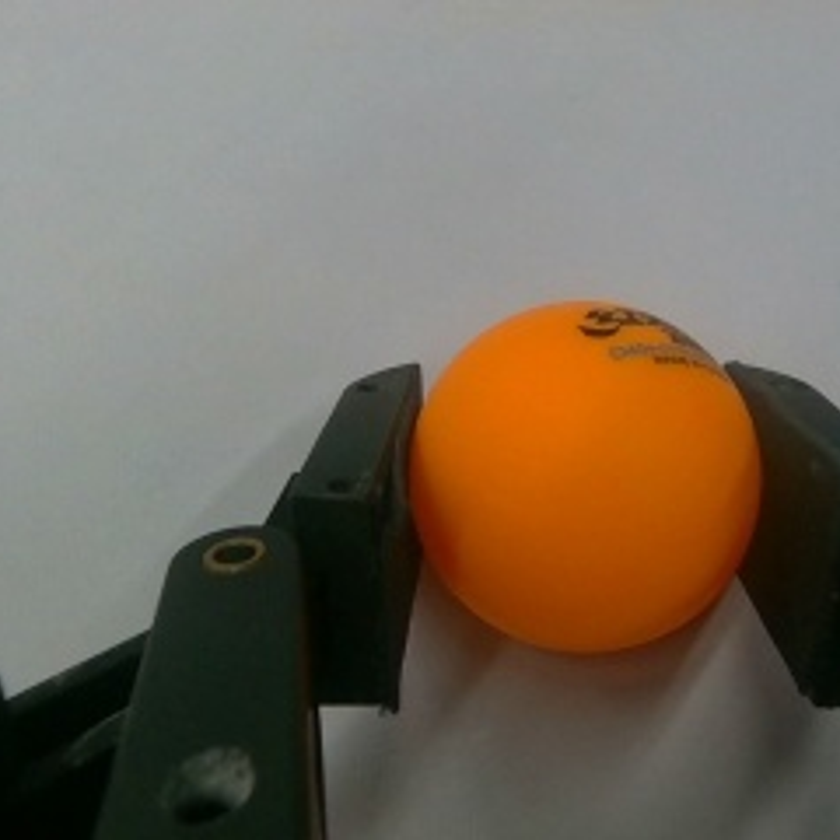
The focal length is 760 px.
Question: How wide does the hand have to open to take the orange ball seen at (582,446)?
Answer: around 4 cm

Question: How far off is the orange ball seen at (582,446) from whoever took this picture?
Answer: around 7 cm

